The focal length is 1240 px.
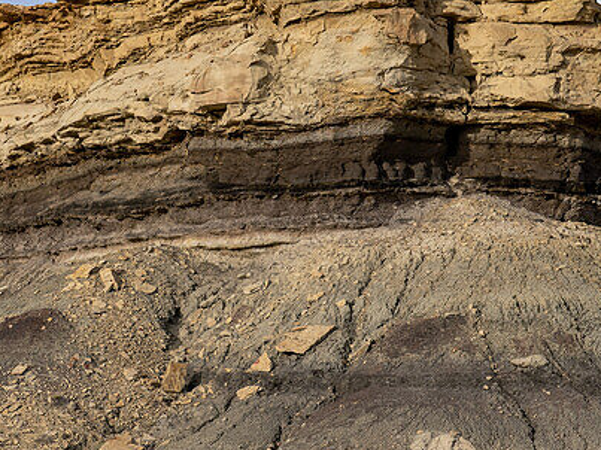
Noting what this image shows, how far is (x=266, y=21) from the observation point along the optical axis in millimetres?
22526

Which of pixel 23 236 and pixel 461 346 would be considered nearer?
pixel 461 346

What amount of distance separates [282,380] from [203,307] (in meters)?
2.85

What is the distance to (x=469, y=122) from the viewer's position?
72.3 ft

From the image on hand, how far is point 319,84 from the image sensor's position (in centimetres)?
2156

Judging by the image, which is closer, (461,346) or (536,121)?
(461,346)

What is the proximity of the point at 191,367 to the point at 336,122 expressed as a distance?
17.5 ft

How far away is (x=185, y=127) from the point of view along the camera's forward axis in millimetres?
22359

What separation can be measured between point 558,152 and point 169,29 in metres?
7.72

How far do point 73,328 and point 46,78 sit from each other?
889 centimetres

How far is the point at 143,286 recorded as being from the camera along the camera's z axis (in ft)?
67.0

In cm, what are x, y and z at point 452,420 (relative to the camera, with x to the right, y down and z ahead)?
(193, 253, 1647)

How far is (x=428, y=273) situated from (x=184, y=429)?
448 centimetres

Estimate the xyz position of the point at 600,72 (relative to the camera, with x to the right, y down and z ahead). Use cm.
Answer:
(505, -262, 2215)

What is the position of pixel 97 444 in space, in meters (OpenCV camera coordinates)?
(-2.82, 3.08, 17.10)

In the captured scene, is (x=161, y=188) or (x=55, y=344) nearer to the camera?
(x=55, y=344)

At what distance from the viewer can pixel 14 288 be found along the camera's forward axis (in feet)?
72.4

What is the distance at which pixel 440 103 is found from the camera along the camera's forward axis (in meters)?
21.7

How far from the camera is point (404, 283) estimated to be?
62.4 feet

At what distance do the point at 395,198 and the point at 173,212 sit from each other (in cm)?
399

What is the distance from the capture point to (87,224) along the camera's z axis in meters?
23.2
